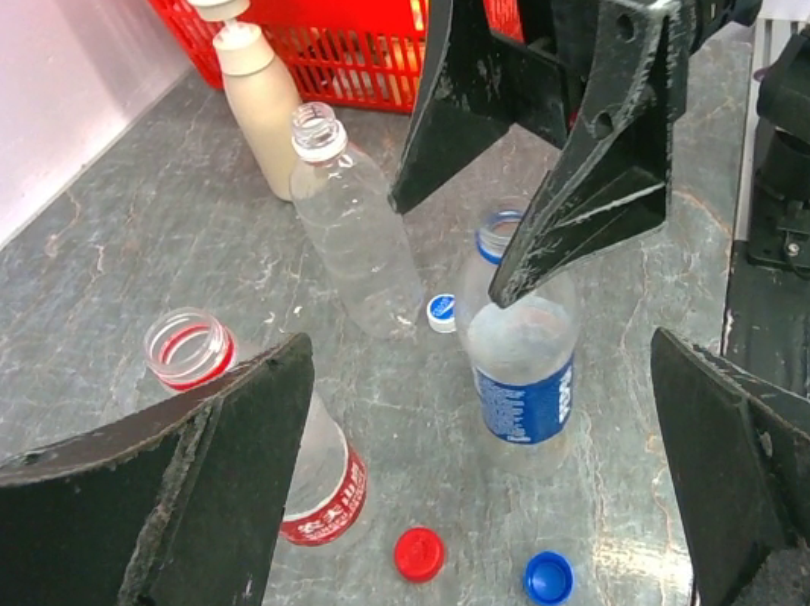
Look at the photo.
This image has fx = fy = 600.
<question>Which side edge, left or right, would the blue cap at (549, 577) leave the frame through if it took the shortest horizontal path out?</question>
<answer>Right.</answer>
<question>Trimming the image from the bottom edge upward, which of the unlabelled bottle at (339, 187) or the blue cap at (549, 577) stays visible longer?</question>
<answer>The unlabelled bottle.</answer>
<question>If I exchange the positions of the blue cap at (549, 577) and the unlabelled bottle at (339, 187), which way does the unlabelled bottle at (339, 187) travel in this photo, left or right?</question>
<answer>Right.</answer>
